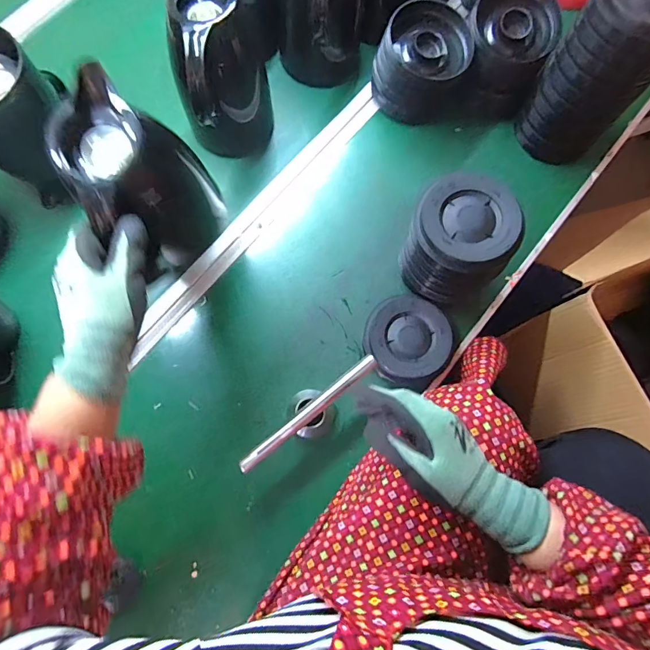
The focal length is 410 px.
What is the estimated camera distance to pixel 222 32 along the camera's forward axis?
0.482 metres

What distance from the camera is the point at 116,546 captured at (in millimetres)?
489

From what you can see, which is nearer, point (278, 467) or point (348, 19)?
point (278, 467)

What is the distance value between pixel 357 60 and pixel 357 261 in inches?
13.88

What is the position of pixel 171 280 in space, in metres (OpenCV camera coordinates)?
(-0.221, -0.063, 0.576)

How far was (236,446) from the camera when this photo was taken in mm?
535

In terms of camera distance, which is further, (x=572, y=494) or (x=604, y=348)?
(x=604, y=348)

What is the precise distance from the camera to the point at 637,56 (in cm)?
49.3

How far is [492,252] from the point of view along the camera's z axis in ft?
1.483

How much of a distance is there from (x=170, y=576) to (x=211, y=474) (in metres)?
0.125

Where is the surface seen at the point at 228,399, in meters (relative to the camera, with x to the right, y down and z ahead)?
(-0.132, 0.101, 0.548)

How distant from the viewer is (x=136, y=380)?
0.544 meters

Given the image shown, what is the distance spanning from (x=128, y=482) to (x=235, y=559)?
235 millimetres

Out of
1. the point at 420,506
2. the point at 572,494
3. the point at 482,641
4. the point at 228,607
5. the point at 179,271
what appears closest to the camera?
the point at 482,641

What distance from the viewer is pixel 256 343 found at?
56.5 centimetres

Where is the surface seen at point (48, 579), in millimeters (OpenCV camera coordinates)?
(-190, 175, 273)

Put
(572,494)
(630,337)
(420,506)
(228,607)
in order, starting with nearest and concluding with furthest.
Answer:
(572,494)
(420,506)
(228,607)
(630,337)

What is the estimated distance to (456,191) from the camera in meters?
0.473

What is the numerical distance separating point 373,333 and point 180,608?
41.1 cm

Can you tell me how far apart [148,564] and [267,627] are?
30.4 centimetres

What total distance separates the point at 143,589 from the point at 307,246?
49.1cm

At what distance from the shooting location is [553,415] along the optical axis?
70.3 cm

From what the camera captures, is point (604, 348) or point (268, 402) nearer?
point (268, 402)
